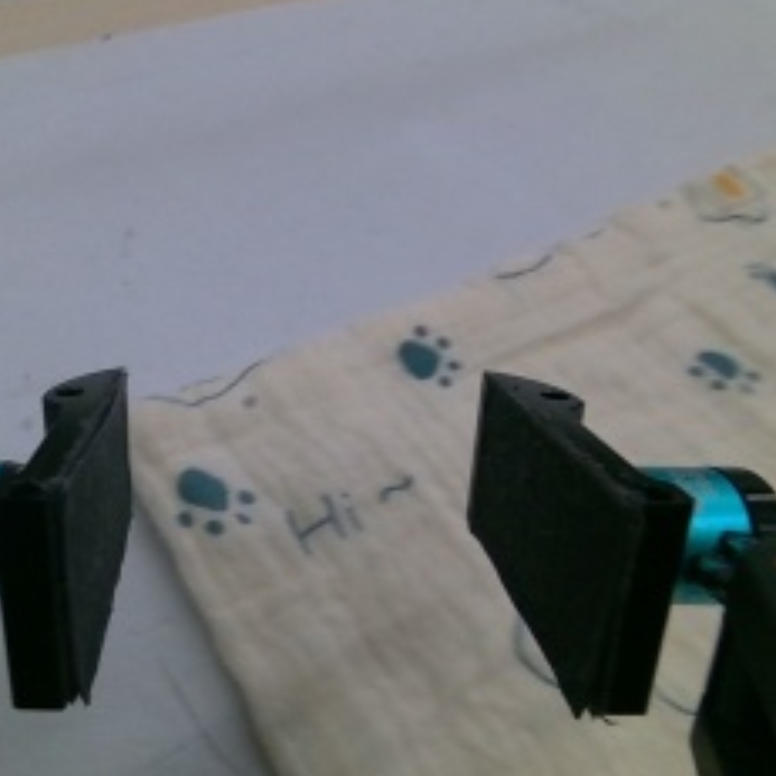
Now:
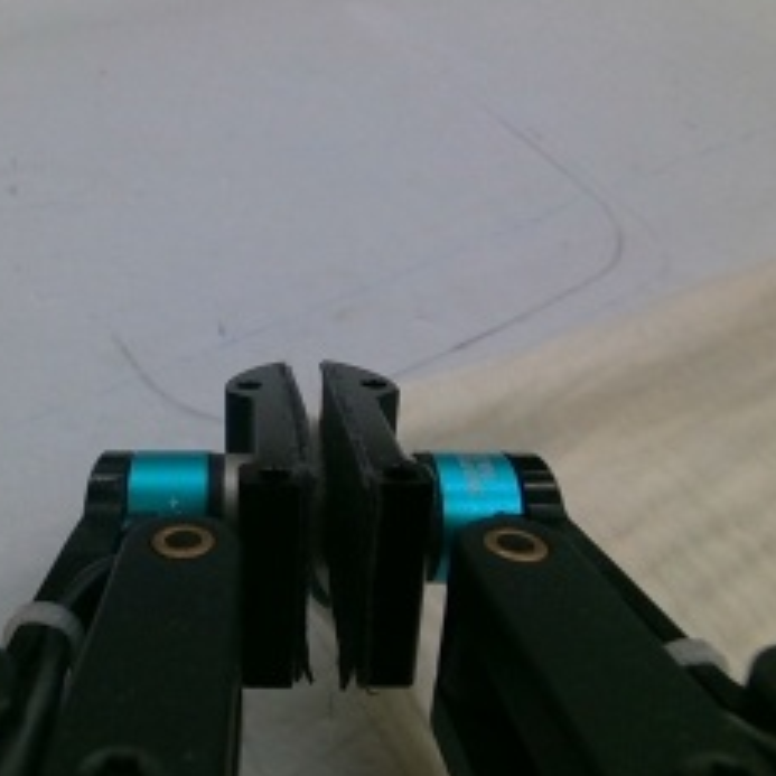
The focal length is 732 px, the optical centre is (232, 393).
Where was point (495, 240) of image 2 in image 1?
hidden
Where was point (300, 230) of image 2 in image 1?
[380, 475]
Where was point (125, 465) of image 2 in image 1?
on the gripper
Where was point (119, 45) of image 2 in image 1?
[146, 190]
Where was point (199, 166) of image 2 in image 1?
[252, 376]
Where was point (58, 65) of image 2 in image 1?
[75, 221]
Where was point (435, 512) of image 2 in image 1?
on the gripper
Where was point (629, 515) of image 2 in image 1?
out of view
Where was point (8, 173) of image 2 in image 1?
[20, 391]
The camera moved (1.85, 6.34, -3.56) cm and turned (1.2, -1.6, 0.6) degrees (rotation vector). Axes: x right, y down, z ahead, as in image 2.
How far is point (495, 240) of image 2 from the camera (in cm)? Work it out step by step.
In image 1: hidden, so can't triangulate
Depth ~ 19.5 cm
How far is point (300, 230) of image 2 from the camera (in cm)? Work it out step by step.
In image 1: (380, 475)
Lens distortion: small
With the camera's turn undone = (380, 475) rotated by (-1.2, 1.6, -0.6) degrees = (403, 489)
Parallax in y = 489 - 230 = 259 px
Pixels from centre = 489 - 393 = 96 px
Depth = (focal length * move down - pixels from centre * move ahead) / parallax = (732 * 6.34 - 96 * (-3.56)) / 259 = (4640.88 - (-341.76)) / 259 = 4982.64 / 259 = 19.2 cm
